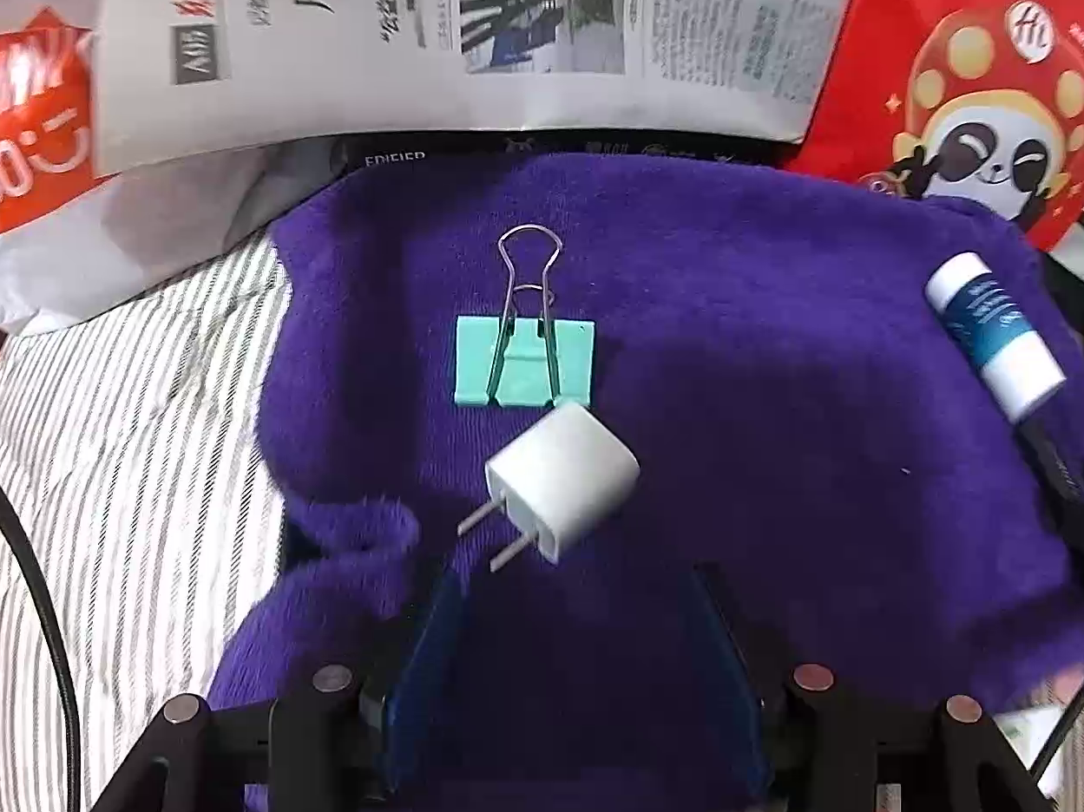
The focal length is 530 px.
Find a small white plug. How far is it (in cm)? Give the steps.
Location: (568, 468)
Endpoints: (503, 449), (583, 535)
Apparent span = √((583 - 503)² + (535 - 449)²) = 117 px
Actual span ≈ 2.9 cm
Depth = focal length · actual span / apparent span = 530 · 2.9 / 117 = 13.1 cm
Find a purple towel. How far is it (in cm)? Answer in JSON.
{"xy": [819, 445], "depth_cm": 16.8}
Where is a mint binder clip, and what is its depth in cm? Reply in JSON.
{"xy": [529, 363], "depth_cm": 15.8}
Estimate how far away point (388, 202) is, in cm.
17.0
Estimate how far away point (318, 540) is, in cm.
10.8
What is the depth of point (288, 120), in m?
0.11
